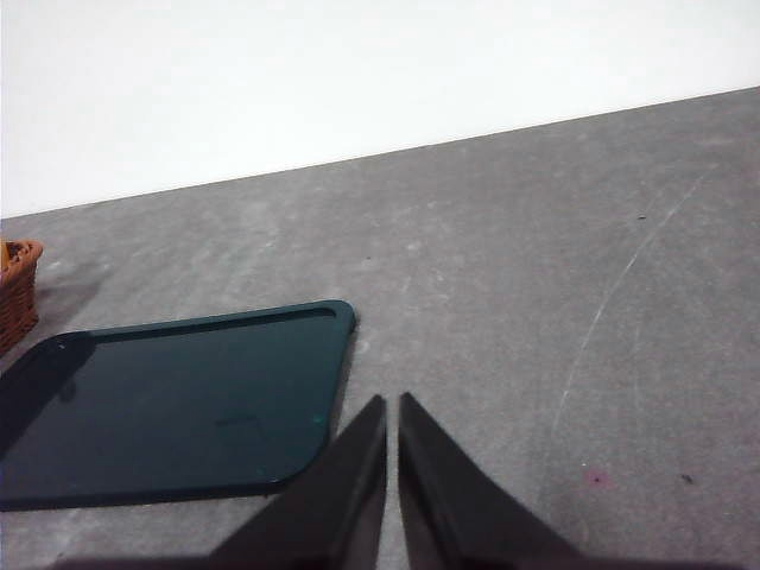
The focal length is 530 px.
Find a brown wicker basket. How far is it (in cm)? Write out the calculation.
Position in the image: (19, 317)
Edge pixels: (15, 342), (22, 240)
Size in the image = √((22 − 15)² + (342 − 240)²) = 102 px
Physical size ≈ 9.1 cm
Depth = focal length × physical size / size in the image = 530 × 9.1 / 102 = 47.3 cm
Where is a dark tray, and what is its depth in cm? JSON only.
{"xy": [211, 406], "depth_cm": 33.2}
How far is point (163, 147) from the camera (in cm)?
72.0
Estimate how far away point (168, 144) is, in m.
0.72
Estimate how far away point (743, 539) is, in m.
0.21
